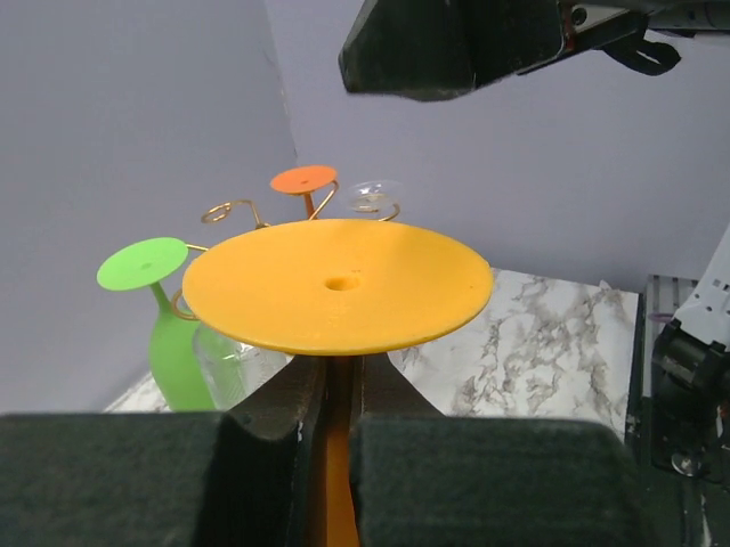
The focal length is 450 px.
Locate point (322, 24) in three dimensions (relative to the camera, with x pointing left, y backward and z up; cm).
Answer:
(8.7, -82.9, 47.6)

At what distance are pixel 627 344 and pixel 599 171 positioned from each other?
0.29m

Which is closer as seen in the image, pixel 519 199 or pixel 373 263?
pixel 373 263

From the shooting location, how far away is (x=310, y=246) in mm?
129

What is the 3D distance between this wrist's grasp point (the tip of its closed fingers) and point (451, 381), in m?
0.56

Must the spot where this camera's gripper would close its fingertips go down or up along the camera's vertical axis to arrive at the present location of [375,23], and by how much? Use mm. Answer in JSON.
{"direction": "up", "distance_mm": 105}

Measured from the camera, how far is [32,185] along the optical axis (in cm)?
56.5

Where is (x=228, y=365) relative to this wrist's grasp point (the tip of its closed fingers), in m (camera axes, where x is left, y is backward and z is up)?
(0.098, -0.183, -0.045)

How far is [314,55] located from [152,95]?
33.2cm

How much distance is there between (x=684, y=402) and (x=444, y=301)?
1.974 feet

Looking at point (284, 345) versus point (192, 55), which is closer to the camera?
point (284, 345)

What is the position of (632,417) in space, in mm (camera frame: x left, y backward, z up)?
(-351, -589, -185)

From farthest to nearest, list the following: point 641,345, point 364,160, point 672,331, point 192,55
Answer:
point 364,160 → point 192,55 → point 641,345 → point 672,331

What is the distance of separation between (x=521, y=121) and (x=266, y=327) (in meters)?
0.79

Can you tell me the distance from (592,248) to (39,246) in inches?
35.24

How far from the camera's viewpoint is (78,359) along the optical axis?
2.191ft

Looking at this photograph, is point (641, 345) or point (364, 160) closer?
point (641, 345)

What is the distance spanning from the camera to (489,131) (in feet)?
2.63

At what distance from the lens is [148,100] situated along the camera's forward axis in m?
0.68

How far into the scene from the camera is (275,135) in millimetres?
960

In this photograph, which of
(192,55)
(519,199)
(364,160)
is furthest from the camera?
(364,160)

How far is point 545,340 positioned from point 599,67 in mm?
428

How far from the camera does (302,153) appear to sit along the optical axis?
3.369 ft

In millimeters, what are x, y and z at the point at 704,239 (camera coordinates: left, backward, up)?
(-565, -743, 66)

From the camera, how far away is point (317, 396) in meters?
0.09

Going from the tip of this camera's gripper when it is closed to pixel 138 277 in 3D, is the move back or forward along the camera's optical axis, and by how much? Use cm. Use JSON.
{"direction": "forward", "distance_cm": 21.7}

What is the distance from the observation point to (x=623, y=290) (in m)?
0.86
